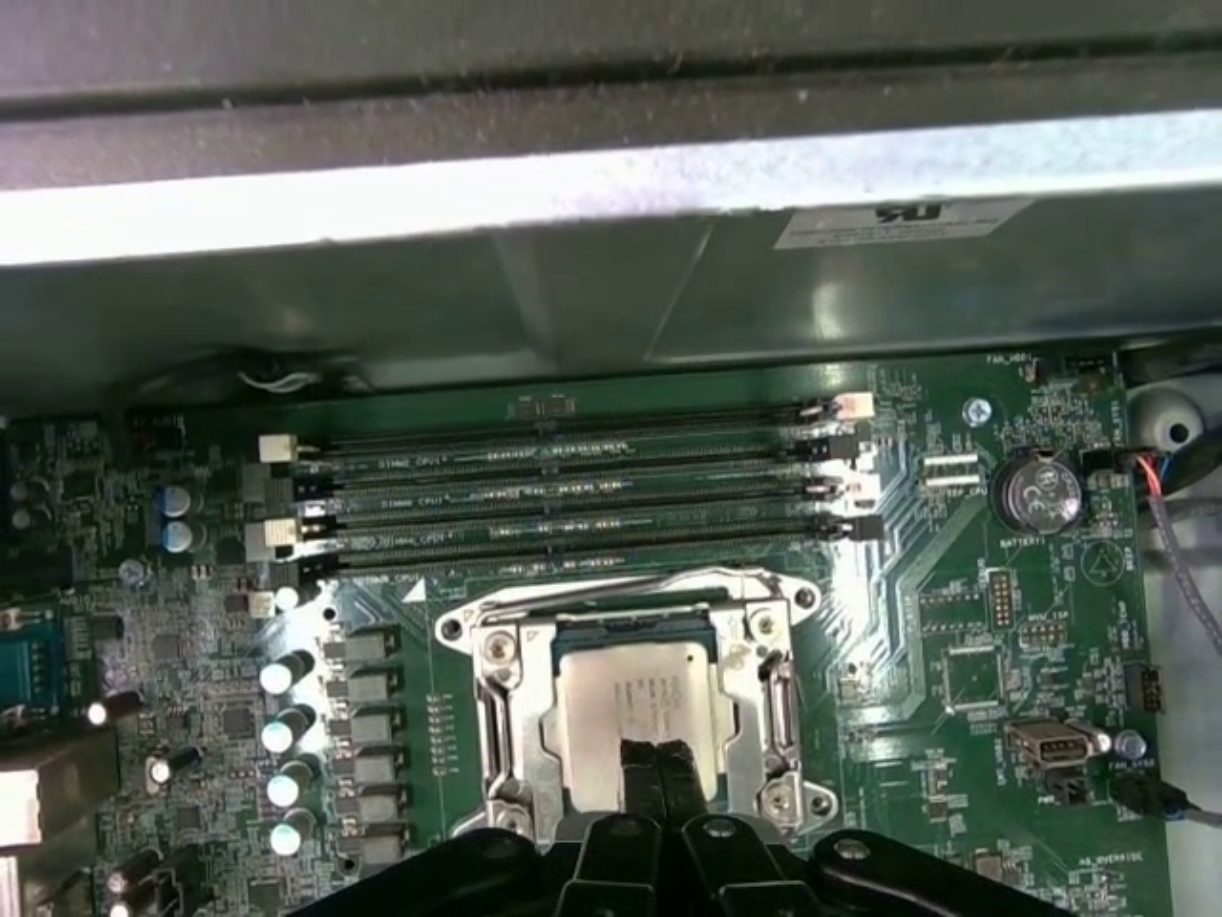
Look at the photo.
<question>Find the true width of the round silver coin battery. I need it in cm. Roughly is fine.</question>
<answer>approximately 2 centimetres</answer>
